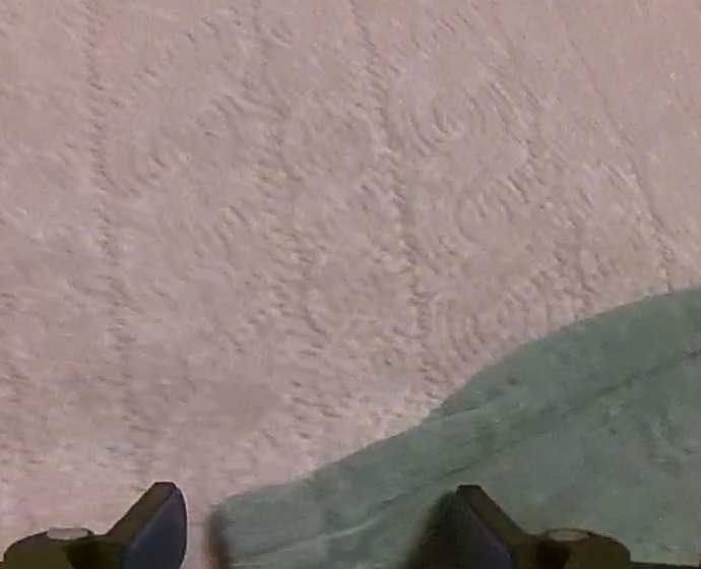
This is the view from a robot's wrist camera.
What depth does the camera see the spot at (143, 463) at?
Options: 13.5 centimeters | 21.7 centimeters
13.5 centimeters
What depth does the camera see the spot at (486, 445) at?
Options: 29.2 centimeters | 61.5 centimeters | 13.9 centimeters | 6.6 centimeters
13.9 centimeters
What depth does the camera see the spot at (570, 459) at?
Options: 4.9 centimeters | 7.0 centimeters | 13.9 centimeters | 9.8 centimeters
13.9 centimeters
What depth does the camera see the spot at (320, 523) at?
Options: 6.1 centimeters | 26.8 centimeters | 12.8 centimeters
12.8 centimeters
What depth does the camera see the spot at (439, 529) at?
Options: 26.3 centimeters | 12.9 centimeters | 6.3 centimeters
12.9 centimeters
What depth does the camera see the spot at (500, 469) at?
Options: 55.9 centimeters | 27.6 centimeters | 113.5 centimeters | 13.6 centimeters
13.6 centimeters
